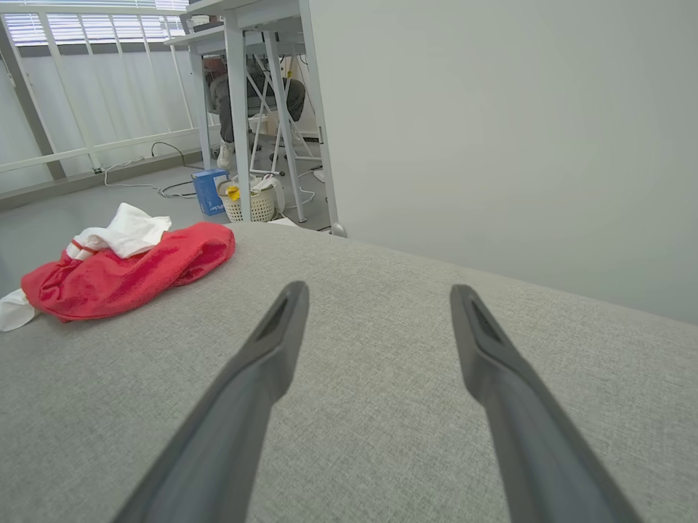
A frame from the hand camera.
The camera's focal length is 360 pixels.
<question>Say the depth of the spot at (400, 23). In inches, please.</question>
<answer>~19.3 in</answer>
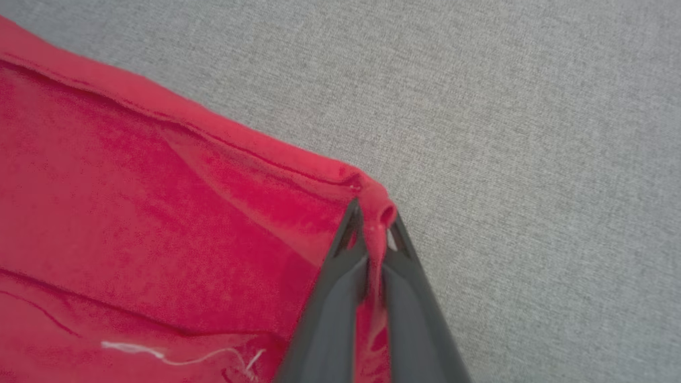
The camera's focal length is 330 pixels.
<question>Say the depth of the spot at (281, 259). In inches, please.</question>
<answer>~5.5 in</answer>
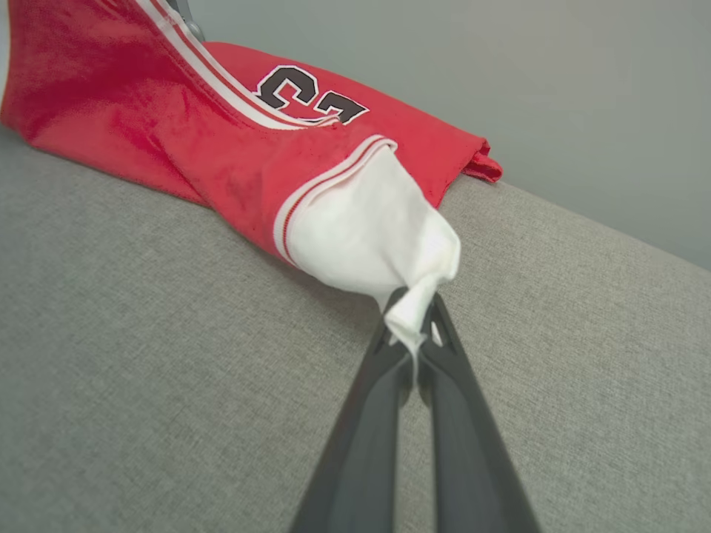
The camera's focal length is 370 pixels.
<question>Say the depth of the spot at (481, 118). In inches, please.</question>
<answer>~16.3 in</answer>
